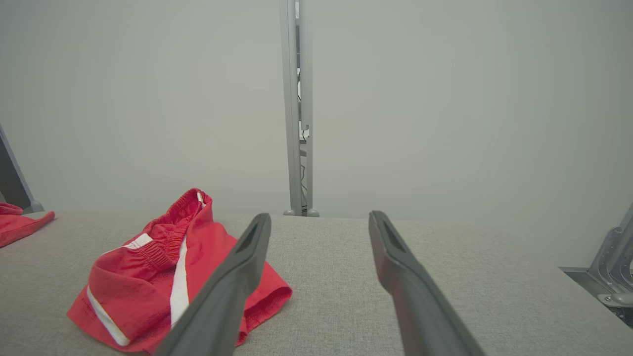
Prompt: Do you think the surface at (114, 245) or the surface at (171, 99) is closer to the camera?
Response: The surface at (114, 245).

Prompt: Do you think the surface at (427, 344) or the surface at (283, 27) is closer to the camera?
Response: The surface at (427, 344).

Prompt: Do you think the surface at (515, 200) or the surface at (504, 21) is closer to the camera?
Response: The surface at (504, 21).

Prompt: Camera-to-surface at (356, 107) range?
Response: 25.7 inches.

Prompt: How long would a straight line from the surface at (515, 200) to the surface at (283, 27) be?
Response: 31.4 inches.

